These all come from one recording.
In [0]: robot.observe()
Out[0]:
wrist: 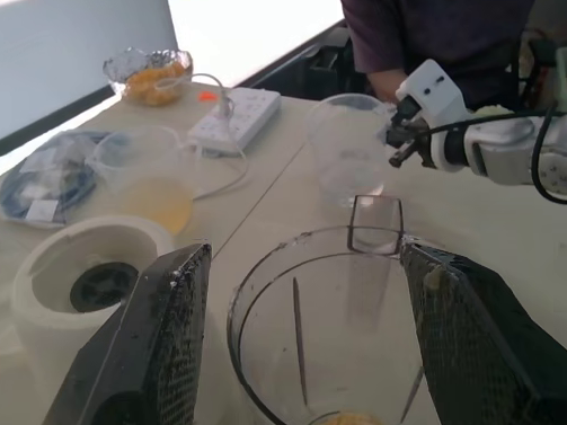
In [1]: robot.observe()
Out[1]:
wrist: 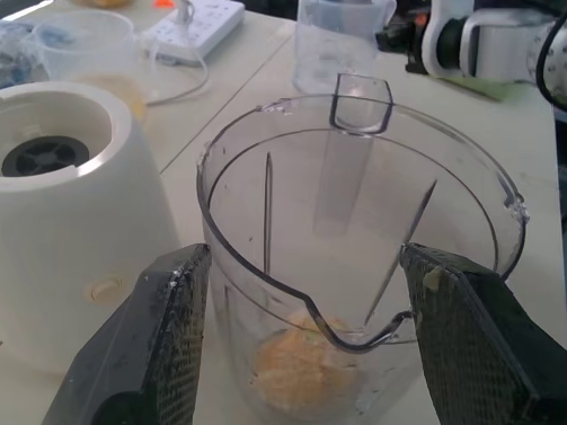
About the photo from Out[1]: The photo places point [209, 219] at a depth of 0.152 m.
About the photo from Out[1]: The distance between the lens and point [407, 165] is 0.231 m.
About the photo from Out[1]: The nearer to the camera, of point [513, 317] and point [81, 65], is point [513, 317].
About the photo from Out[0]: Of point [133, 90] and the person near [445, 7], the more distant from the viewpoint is the person near [445, 7].
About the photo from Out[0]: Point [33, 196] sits 0.561 m from the camera.
